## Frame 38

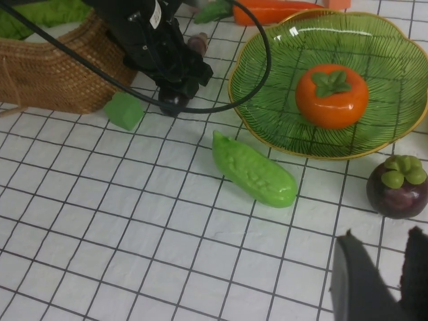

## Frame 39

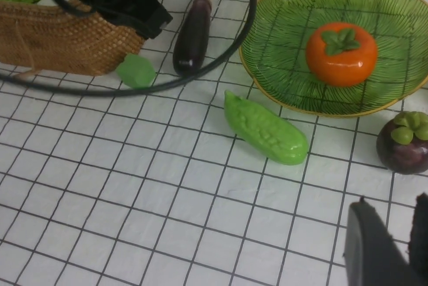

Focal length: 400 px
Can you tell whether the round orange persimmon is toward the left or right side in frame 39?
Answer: right
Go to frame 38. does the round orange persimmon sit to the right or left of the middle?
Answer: right
